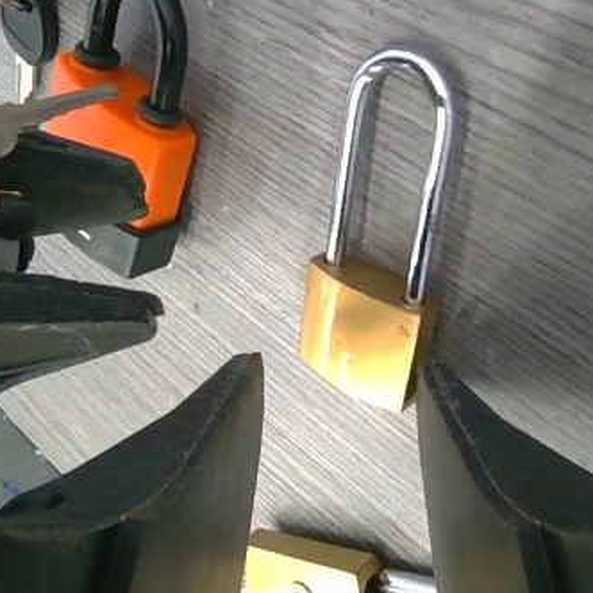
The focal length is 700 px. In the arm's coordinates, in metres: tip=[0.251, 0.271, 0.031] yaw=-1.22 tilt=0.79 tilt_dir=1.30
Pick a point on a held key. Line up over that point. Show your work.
Held key: pixel (25, 116)
Going straight down, the gripper lands at: (348, 370)
Error right in the picture ≈ -0.042 m
Error up in the picture ≈ 0.055 m
Picture right, in the arm's axes = (cos(yaw), sin(yaw)) = (cos(-1.22), sin(-1.22)) = (0.344, -0.939)
Picture up, in the arm's axes = (-sin(yaw), cos(yaw)) = (0.939, 0.344)
Move = error right · picture right + error up · picture up = -0.042 · (0.344, -0.939) + 0.055 · (0.939, 0.344) = (0.037, 0.058) m
New position = tip + move = (0.251, 0.271) + (0.037, 0.058) = (0.288, 0.329) m
Distance to move = √(0.037² + 0.058²) = 0.069 m
Lined up before moving (within 0.02 m)? 0.069 ≥ 0.02, so no
